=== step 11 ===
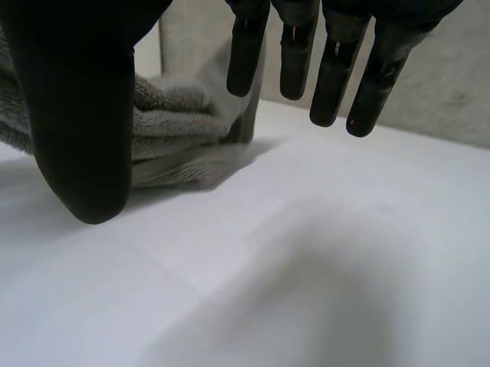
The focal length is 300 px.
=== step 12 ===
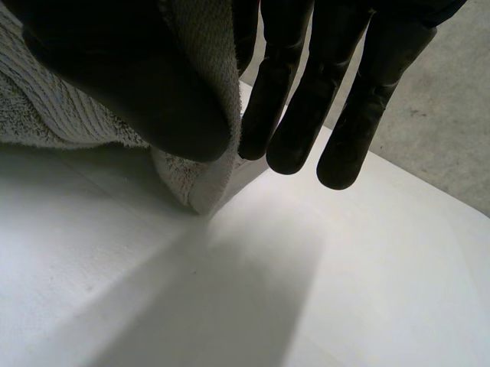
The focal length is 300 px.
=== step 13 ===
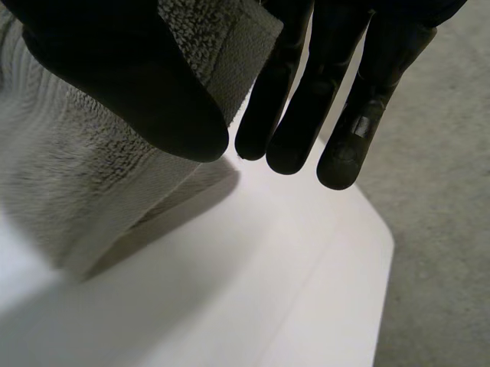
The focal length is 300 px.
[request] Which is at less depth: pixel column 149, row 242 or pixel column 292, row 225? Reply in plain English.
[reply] Pixel column 149, row 242 is closest.
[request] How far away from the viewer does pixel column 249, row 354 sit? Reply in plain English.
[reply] It's about 25.5 cm away.
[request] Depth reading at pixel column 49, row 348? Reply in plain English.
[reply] Somewhere near 17.4 cm.
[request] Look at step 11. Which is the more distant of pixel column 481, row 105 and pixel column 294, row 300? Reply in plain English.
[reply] Pixel column 481, row 105, by depth.
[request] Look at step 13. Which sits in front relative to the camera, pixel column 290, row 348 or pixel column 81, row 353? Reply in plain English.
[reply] Pixel column 81, row 353 is closer.
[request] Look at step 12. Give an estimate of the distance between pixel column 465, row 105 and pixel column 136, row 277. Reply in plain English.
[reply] The distance is about 63.4 cm.
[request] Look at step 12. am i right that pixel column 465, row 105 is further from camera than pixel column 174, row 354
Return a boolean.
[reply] true
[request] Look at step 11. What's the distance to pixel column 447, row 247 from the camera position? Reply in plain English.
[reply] 26.8 cm, roughly.
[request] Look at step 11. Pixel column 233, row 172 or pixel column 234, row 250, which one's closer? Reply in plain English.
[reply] Pixel column 234, row 250, it seems.
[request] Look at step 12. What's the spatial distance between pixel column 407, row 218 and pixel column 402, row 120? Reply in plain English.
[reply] I get 29.6 cm.
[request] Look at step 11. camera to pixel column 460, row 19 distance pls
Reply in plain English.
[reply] I'd estimate 48.0 cm.
